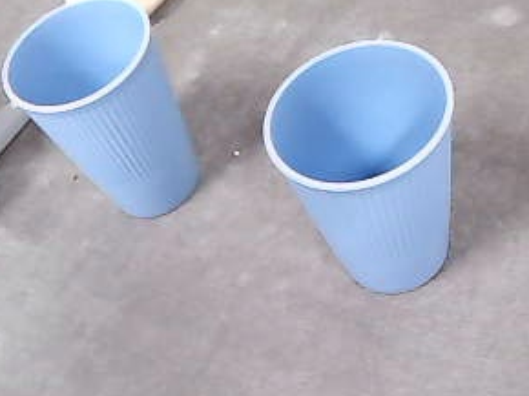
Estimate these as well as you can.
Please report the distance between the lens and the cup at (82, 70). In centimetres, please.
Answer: 46.4
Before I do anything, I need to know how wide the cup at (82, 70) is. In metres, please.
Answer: 0.069
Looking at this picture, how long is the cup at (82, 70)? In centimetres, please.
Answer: 11.9
